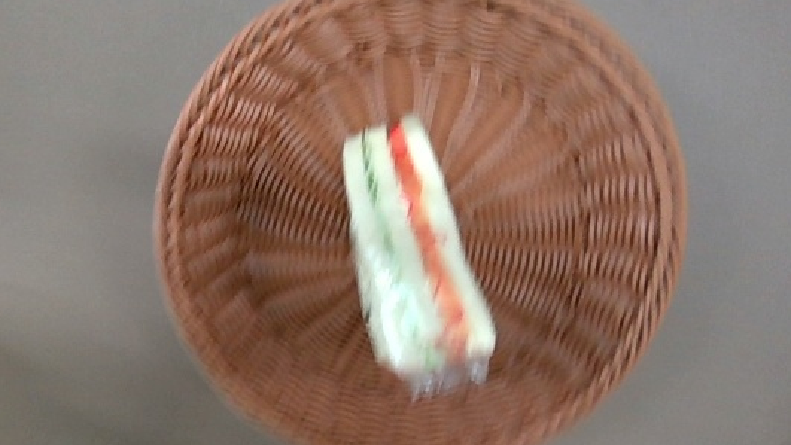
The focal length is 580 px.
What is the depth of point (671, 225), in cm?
30.3
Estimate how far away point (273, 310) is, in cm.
39.0
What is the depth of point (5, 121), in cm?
38.2
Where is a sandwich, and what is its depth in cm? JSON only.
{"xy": [416, 262], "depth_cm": 27.6}
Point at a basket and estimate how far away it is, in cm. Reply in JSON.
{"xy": [237, 301], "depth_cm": 37.9}
